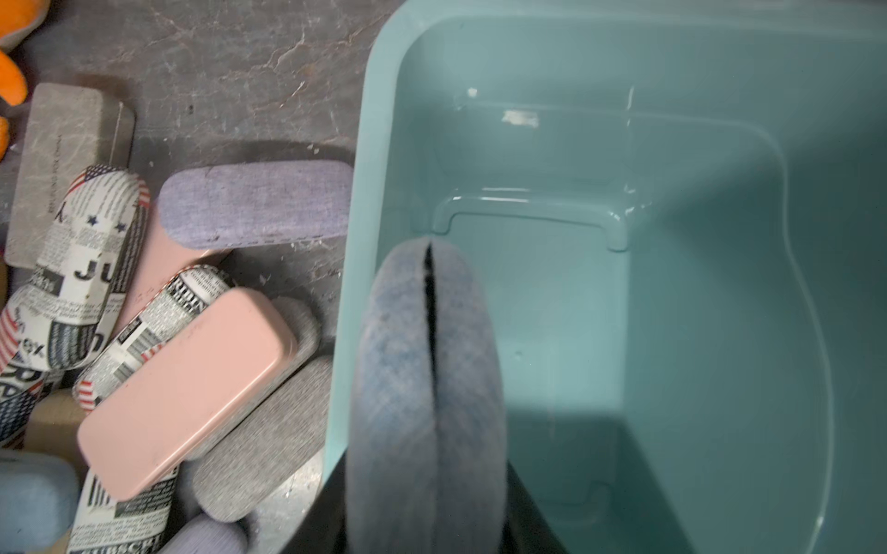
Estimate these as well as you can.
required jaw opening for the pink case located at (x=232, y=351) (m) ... 0.070
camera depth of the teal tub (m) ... 0.245
